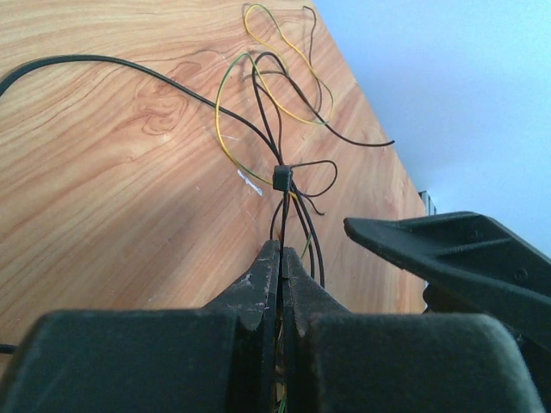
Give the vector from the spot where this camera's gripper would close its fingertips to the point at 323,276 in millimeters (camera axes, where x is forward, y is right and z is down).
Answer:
(113, 34, 34)

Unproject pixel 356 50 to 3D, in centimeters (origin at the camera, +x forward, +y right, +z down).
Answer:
(56.4, 12.8, -26.9)

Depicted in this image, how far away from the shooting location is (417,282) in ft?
1.465

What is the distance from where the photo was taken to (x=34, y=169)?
0.425ft

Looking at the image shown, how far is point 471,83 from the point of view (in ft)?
1.770

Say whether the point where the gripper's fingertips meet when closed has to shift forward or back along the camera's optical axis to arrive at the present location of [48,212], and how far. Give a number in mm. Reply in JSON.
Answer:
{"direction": "back", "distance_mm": 21}

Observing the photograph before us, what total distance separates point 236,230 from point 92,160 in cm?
8.9

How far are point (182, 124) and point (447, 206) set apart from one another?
2.074 ft

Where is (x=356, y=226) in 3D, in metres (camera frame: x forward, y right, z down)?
(0.146, 0.033, 0.007)

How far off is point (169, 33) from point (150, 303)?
172mm

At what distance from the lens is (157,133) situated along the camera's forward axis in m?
0.183

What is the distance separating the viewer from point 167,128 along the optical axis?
190mm

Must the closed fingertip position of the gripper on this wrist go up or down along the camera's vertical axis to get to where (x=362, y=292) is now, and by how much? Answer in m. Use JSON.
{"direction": "down", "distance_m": 0.058}

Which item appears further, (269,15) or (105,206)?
(269,15)

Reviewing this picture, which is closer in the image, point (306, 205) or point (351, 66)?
point (306, 205)

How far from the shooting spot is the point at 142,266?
152 mm

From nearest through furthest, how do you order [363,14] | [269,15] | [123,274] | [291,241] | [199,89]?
[123,274]
[199,89]
[291,241]
[269,15]
[363,14]

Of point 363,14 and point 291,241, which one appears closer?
point 291,241

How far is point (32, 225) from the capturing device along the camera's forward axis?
0.403 feet

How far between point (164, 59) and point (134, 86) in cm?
3.6

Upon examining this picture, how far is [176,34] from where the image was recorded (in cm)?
22.3

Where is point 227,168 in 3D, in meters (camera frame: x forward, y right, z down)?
(0.220, -0.035, -0.027)

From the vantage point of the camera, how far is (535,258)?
0.477ft

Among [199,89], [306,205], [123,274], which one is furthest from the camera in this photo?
[306,205]

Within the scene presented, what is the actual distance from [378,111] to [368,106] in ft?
0.245

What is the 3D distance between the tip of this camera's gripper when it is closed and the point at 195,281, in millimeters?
52

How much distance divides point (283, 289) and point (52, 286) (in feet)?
0.292
